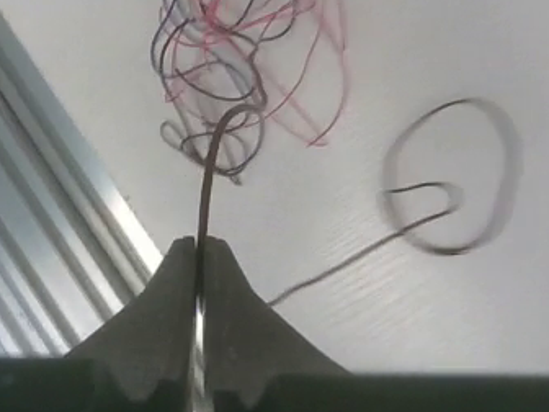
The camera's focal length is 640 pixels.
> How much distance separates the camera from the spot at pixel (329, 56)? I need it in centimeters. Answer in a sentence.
The camera sees the spot at pixel (329, 56) at a depth of 41.5 cm.
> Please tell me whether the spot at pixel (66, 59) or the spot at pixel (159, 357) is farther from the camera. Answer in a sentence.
Between the spot at pixel (66, 59) and the spot at pixel (159, 357), the object deeper in the scene is the spot at pixel (66, 59).
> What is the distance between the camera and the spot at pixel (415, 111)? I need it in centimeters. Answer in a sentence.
The spot at pixel (415, 111) lies at roughly 41.6 cm from the camera.
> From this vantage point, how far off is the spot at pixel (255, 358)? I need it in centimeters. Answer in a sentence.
Along the camera's viewing axis, the spot at pixel (255, 358) is 8.0 cm out.
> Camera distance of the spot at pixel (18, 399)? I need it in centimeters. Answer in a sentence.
The camera sees the spot at pixel (18, 399) at a depth of 3.2 cm.
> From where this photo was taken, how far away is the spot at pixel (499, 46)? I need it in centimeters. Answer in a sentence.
The distance between the lens and the spot at pixel (499, 46) is 41.0 cm.
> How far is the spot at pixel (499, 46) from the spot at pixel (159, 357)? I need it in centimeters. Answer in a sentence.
The direct distance between the spot at pixel (499, 46) and the spot at pixel (159, 357) works out to 38.3 cm.
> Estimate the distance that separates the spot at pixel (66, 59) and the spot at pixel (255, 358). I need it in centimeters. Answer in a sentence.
The actual distance between the spot at pixel (66, 59) and the spot at pixel (255, 358) is close to 38.0 cm.
